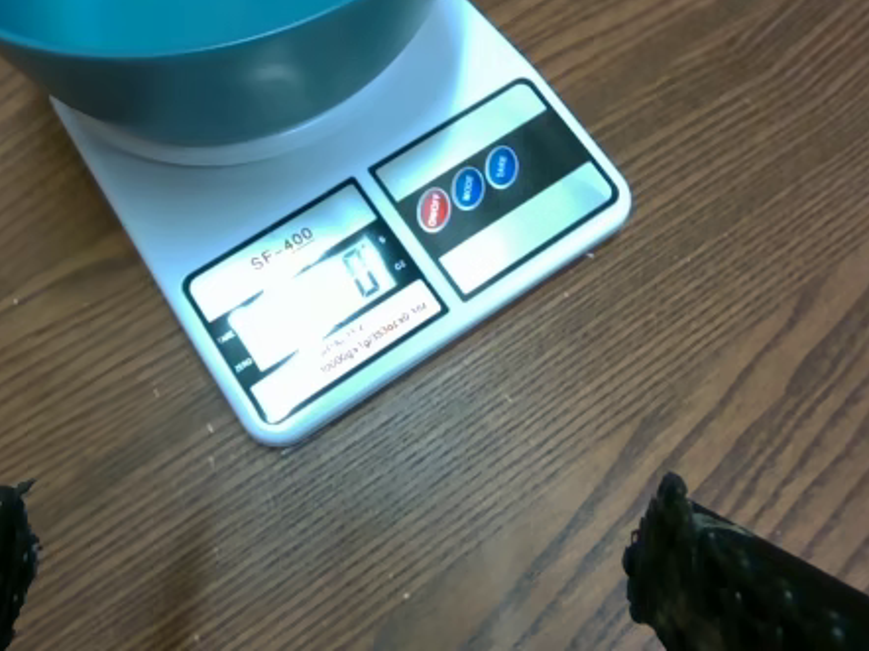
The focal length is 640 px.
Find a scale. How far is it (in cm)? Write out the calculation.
Location: (339, 236)
Endpoints: (158, 282), (526, 61)
Size in the image = √((526 − 158)² + (282 − 61)²) = 429 px
True size ≈ 15.0 cm
Depth = focal length × true size / size in the image = 640 × 15.0 / 429 = 22.4 cm
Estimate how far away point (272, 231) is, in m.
0.212
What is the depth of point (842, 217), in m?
0.225
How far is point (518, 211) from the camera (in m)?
0.214
